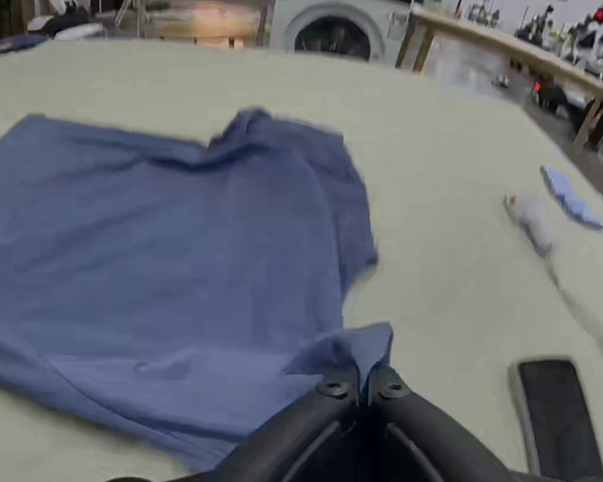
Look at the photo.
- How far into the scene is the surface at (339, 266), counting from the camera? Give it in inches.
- 12.8 in
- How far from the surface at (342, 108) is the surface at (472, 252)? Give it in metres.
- 0.403 m
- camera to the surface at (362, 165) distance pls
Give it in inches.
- 19.0 in
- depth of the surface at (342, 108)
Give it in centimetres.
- 63.1 cm
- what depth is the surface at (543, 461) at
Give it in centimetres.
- 18.6 cm
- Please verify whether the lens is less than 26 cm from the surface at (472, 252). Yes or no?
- No
